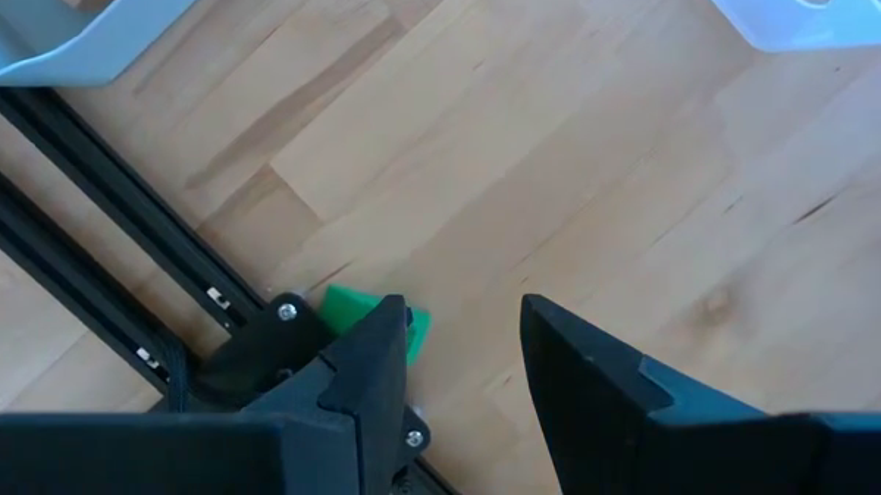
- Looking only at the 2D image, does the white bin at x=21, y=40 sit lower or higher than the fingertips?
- Higher.
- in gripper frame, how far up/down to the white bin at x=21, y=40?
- 0.067 m up.
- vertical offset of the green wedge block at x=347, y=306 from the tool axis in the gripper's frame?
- 0.078 m down.
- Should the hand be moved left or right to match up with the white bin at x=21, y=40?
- Left!
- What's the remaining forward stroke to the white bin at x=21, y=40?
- 0.165 m.
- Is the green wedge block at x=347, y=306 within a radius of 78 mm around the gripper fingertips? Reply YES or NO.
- NO.
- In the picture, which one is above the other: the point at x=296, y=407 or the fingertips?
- The fingertips.
